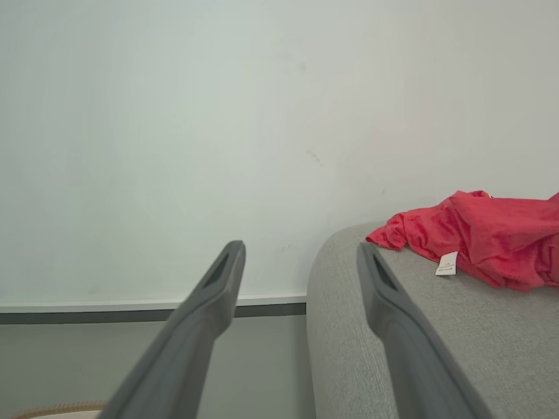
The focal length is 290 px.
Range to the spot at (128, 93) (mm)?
Roughly 558 mm from the viewpoint.

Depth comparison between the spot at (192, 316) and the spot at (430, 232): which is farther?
The spot at (430, 232) is further away.

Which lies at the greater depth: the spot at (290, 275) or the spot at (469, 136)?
The spot at (290, 275), it's more distant.

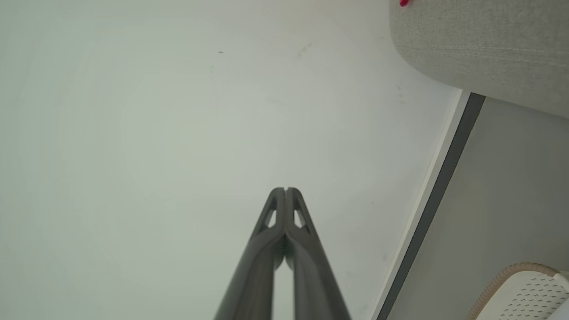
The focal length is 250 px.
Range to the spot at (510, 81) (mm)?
Roughly 201 mm from the viewpoint.

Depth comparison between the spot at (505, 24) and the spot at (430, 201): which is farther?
The spot at (430, 201) is further away.

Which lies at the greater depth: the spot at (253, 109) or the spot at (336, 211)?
The spot at (336, 211), it's more distant.

